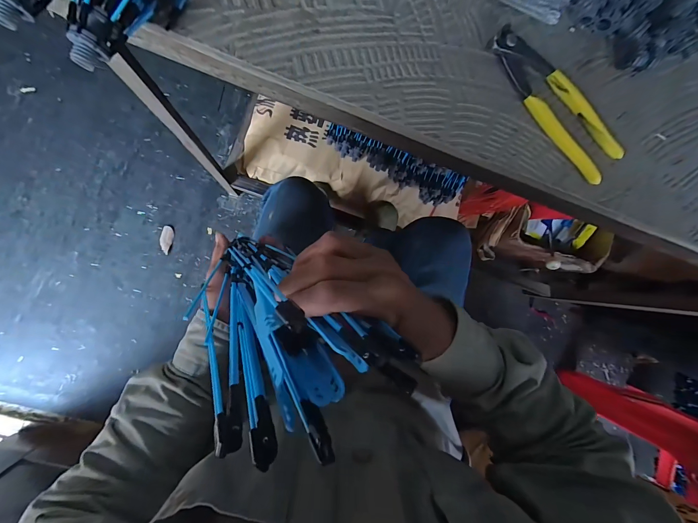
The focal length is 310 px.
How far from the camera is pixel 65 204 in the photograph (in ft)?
2.899

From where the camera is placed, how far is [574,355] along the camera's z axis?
3.613ft

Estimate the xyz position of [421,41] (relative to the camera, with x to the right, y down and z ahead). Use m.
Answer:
(0.066, -0.198, 0.279)

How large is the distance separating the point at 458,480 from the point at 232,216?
35.67 inches

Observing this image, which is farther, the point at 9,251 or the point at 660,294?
the point at 660,294

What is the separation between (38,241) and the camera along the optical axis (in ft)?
2.851

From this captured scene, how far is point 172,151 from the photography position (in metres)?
0.931

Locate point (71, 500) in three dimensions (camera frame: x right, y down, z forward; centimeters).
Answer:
(-21.4, 18.5, 24.1)

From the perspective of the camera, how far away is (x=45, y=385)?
0.866 m

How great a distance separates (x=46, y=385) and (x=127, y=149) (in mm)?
701

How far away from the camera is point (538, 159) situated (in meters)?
0.296

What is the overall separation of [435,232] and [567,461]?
0.329 metres

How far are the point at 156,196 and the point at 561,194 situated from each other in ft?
3.293

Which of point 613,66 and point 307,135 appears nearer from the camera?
point 613,66

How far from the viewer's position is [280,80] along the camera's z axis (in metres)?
0.259

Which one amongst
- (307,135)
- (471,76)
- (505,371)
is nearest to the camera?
(505,371)

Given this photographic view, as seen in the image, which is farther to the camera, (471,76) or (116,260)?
(116,260)

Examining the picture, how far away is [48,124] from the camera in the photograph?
2.896 ft

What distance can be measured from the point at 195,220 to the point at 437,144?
86.1 centimetres

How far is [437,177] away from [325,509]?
0.735 meters

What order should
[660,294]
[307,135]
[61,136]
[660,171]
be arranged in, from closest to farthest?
1. [660,171]
2. [307,135]
3. [61,136]
4. [660,294]

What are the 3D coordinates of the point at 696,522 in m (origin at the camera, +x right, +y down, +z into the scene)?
(0.613, 0.460, 0.549)

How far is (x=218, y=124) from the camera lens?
95.9 cm
